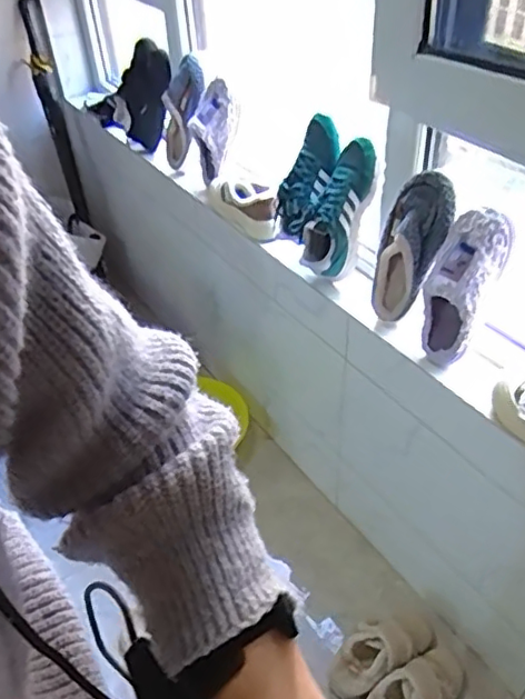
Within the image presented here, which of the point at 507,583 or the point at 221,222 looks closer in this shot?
the point at 507,583

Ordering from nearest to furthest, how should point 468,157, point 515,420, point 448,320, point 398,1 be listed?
point 398,1 < point 515,420 < point 448,320 < point 468,157

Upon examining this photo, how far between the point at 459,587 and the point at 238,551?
1067 mm

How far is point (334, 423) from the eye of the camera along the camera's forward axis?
144.2 centimetres

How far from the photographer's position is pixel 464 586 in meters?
1.227

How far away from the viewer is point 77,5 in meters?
1.915

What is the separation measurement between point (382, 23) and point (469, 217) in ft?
0.999

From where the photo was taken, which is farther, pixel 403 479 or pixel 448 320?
pixel 403 479

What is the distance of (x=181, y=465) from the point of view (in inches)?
12.60

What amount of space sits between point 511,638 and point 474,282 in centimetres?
69.5

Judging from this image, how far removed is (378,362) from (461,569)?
1.471 feet

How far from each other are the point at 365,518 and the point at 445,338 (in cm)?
55.9

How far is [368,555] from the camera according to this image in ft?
4.752

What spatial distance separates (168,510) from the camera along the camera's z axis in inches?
12.44

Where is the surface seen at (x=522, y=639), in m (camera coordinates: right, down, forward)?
(0.487, 0.545, 1.131)

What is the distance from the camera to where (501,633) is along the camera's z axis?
1.175 m

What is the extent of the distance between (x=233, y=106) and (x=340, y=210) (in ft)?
1.445

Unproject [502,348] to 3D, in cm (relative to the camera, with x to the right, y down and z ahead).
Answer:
(41.3, 0.0, 107.5)

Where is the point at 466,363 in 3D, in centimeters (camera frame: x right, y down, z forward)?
(35.3, 2.7, 108.2)

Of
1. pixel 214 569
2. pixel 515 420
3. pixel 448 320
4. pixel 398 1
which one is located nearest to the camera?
pixel 214 569

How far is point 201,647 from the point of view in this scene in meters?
0.299

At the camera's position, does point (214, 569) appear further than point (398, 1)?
No

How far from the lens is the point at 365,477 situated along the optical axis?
1409mm
